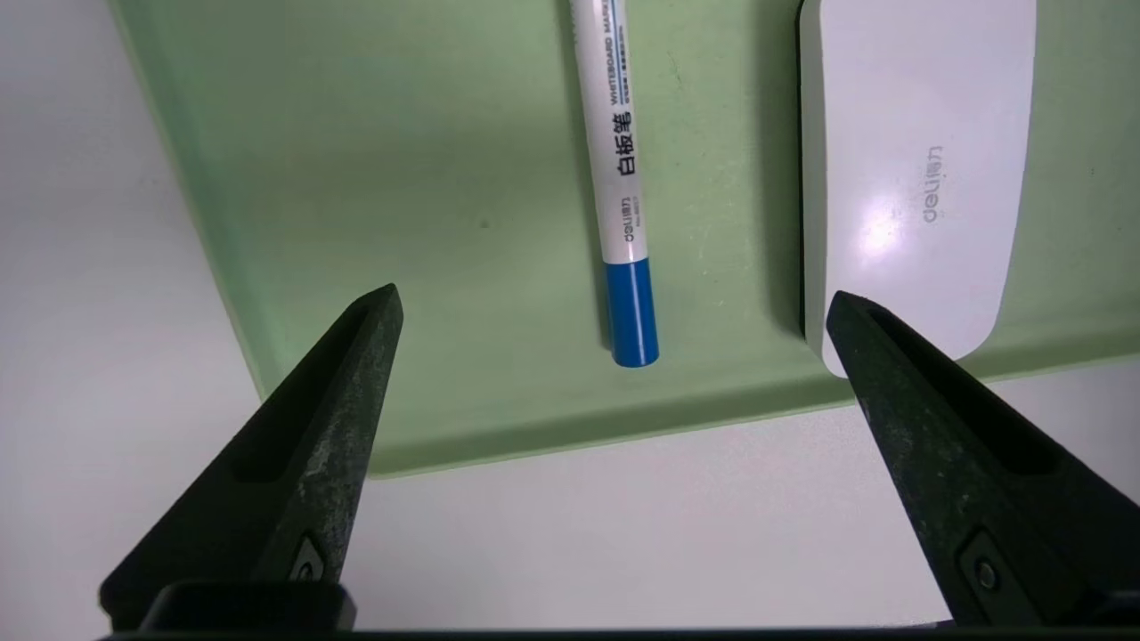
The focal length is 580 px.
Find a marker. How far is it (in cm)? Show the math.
Position in the image: (621, 177)
Edge pixels: (593, 185), (640, 180)
Apparent size = √((640 - 593)² + (185 - 180)²) = 47 px
Physical size ≈ 1.4 cm
Depth = focal length × physical size / apparent size = 580 × 1.4 / 47 = 17.3 cm
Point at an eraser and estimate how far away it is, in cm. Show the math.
Position in the image: (909, 161)
Edge pixels: (802, 189), (1021, 189)
Apparent size = 1021 - 802 = 219 px
Physical size ≈ 6.4 cm
Depth = focal length × physical size / apparent size = 580 × 6.4 / 219 = 16.9 cm
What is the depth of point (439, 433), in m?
0.22
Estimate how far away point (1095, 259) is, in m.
0.21
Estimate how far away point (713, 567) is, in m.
0.26
